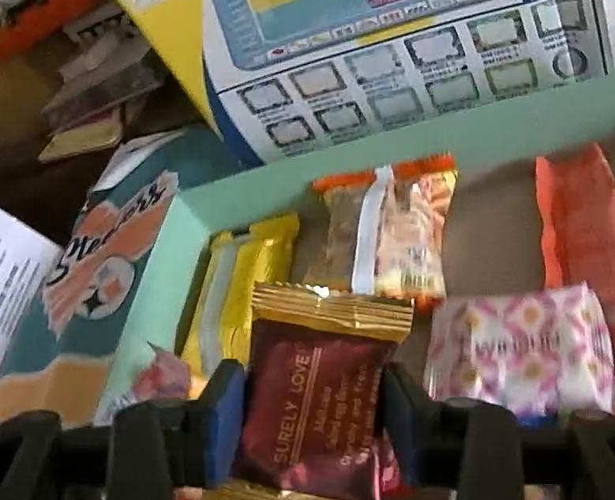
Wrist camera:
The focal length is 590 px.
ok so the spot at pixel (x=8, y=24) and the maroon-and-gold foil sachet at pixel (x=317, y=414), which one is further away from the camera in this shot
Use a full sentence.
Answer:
Depth comparison of the spot at pixel (x=8, y=24) and the maroon-and-gold foil sachet at pixel (x=317, y=414): the farther is the spot at pixel (x=8, y=24).
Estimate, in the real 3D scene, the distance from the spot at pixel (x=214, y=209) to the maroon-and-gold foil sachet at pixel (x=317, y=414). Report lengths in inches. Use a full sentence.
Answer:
The direct distance between the spot at pixel (x=214, y=209) and the maroon-and-gold foil sachet at pixel (x=317, y=414) works out to 10.3 in.
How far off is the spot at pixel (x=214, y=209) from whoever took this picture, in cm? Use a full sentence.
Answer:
Seen from the camera, the spot at pixel (x=214, y=209) lies at a depth of 37.8 cm.
